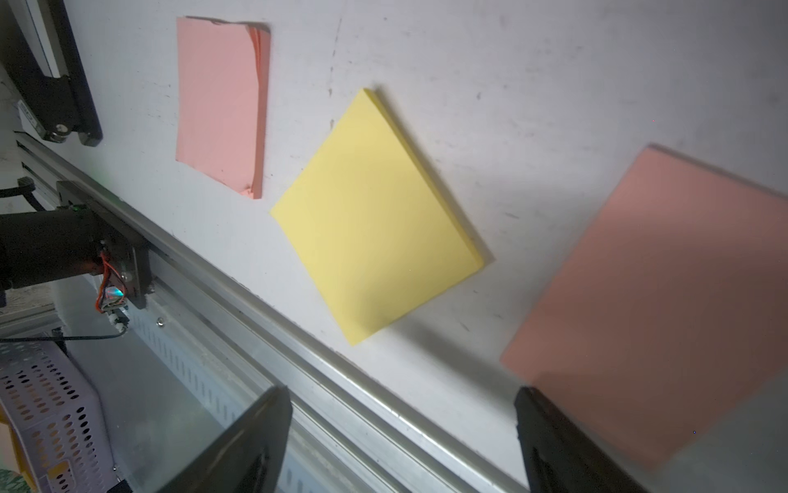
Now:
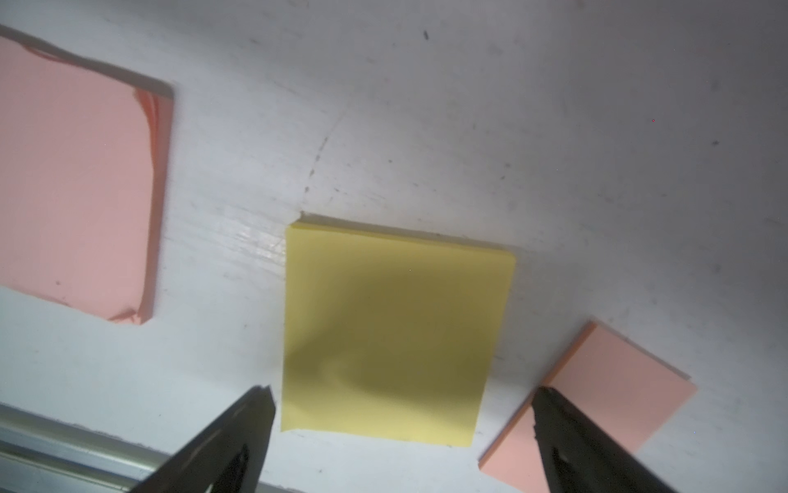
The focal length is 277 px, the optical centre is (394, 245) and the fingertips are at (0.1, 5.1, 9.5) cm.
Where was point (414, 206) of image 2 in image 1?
[409, 54]
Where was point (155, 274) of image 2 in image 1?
[262, 164]
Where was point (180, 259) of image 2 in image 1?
[270, 148]
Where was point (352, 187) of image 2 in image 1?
[360, 55]
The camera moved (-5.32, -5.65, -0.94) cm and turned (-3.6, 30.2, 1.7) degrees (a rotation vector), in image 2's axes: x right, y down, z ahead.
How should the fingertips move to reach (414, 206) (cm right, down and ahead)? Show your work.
In image 1: (409, 54)
Lens distortion: small
With the camera's turn undone = (409, 54) rotated by (3.6, -30.2, -1.7) degrees = (241, 1)
Parallax in y = 1 - 206 = -205 px
Pixels from centre = 1 - 245 = -244 px
Depth = (focal length * move down - pixels from centre * move ahead) / parallax = (277 * (-5.65) - (-244) * (-0.94)) / (-205) = (-1565.05 - 229.36) / (-205) = -1794.41 / (-205) = 8.8 cm
Right of the camera = (x - centre x) * depth / focal length = (414 - 394) * 8.8 / 277 = 0.6 cm
Down from the camera = (y - centre y) * depth / focal length = (206 - 245) * 8.8 / 277 = -1.2 cm
From the fingertips = (right, down, depth) - fingertips = (0.6, -1.2, 8.8) - (0.1, 5.1, 9.5) = (0.5, -6.3, -0.7) cm
Would closing now pinch that exact spot? no
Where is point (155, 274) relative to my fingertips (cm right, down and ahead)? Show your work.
In image 1: (262, 164)
Lens distortion: small
With the camera's turn undone = (262, 164) rotated by (3.6, -30.2, -1.7) degrees = (-28, 97)
Parallax in x = -28 - 155 = -183 px
Pixels from centre = -28 - 394 = -422 px
Depth = (focal length * move right - pixels from centre * move ahead) / parallax = (277 * (-5.32) - (-422) * (-0.94)) / (-183) = (-1473.64 - 396.68) / (-183) = -1870.32 / (-183) = 10.2 cm
Right of the camera = (x - centre x) * depth / focal length = (155 - 394) * 10.2 / 277 = -8.8 cm
Down from the camera = (y - centre y) * depth / focal length = (274 - 245) * 10.2 / 277 = 1.1 cm
From the fingertips = (right, down, depth) - fingertips = (-8.8, 1.1, 10.2) - (0.1, 5.1, 9.5) = (-8.9, -4.0, 0.7) cm
Would closing now pinch that exact spot? no
